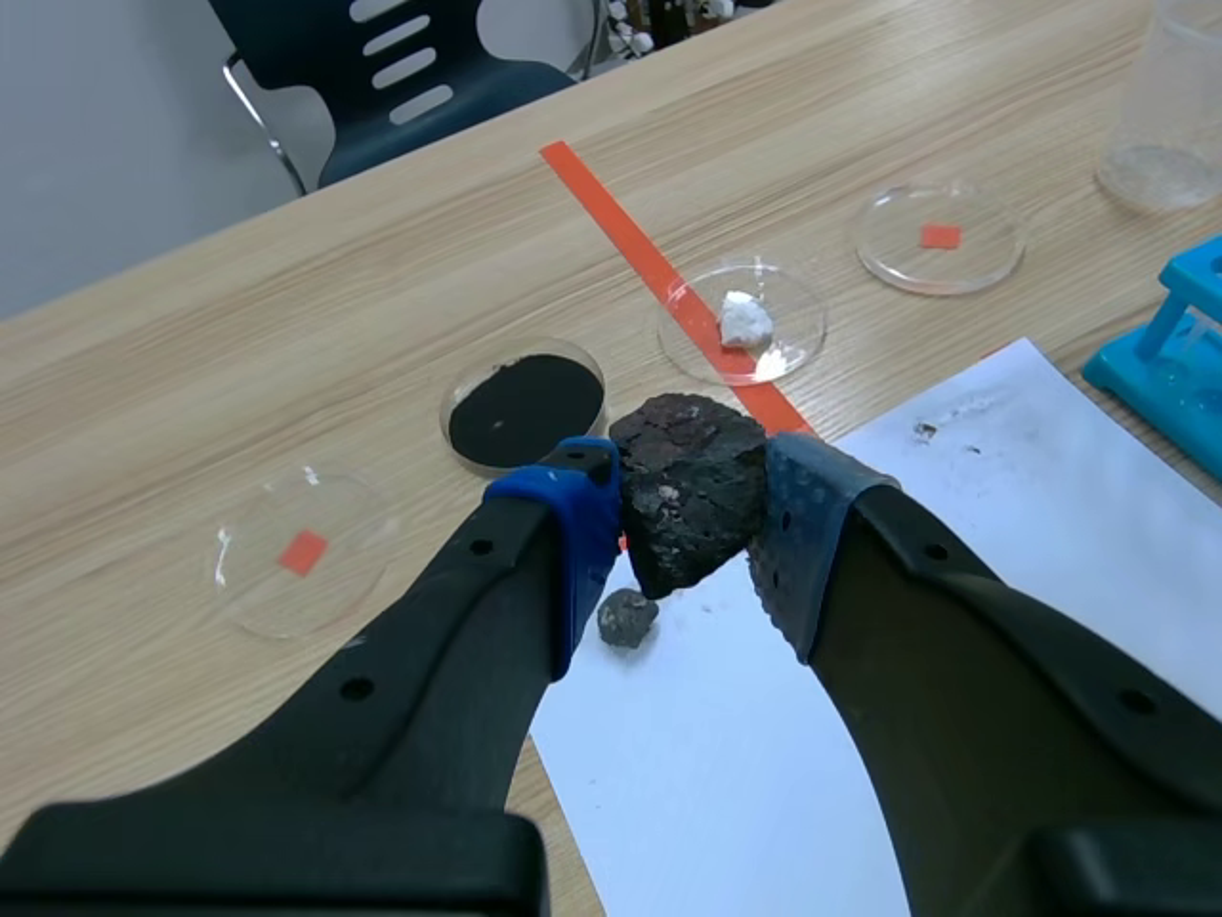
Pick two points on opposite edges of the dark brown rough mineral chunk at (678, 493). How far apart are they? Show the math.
Real span ≈ 2.4 cm
Opposite edges: (624, 501), (764, 482)
Span in pixels = sqrt((764 - 624)^2 + (501 - 482)^2) = 141 px
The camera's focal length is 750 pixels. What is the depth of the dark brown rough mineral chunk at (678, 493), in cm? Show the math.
Depth = focal length * real span / span in pixels = 750 * 2.4 / 141 = 12.8 cm
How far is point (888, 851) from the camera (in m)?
0.26
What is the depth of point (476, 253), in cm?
47.7
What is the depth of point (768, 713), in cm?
29.0
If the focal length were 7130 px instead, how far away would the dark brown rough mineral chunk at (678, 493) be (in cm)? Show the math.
Depth = focal length * real span / span in pixels = 7130 * 2.4 / 141 = 121.4 cm
